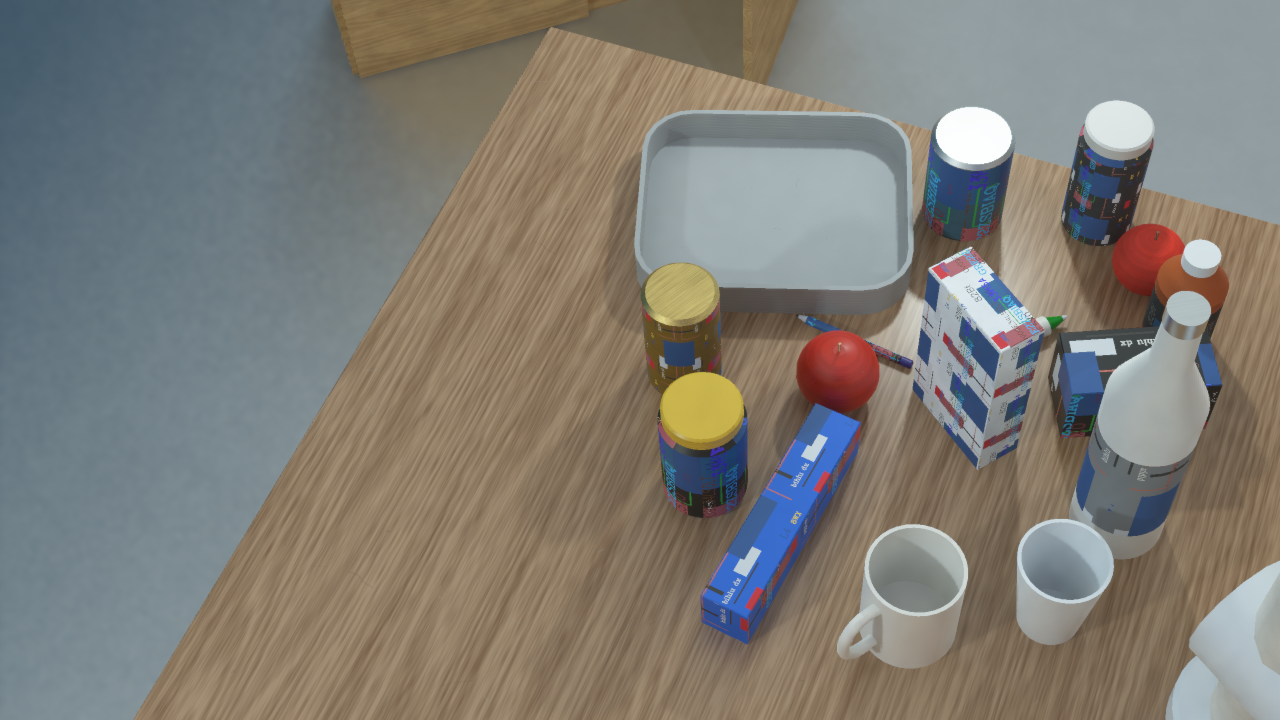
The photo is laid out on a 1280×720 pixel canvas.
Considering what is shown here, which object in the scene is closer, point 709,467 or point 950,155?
point 709,467

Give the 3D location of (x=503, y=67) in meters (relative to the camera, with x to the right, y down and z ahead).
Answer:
(-0.223, -0.478, 2.910)

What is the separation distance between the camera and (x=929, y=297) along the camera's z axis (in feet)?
4.72

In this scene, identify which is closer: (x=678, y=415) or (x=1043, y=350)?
(x=678, y=415)

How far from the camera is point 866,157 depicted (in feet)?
5.60

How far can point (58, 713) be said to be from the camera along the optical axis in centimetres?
231.5

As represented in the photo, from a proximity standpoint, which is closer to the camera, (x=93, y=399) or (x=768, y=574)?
(x=768, y=574)

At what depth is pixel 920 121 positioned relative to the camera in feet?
9.18

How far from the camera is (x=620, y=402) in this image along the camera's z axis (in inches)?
61.80

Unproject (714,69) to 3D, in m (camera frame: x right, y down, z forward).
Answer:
(0.121, -0.470, 2.883)

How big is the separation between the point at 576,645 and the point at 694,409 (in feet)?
0.71

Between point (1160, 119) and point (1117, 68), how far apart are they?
4.76 inches

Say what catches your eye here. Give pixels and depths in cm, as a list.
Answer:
- mug [910, 585]: 145.2 cm
- tray [780, 208]: 167.7 cm

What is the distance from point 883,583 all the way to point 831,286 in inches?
11.10

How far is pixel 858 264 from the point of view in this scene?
1.64 meters

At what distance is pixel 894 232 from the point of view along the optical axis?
5.428 feet

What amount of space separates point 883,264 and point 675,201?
0.679ft

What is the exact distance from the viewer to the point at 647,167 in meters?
1.69
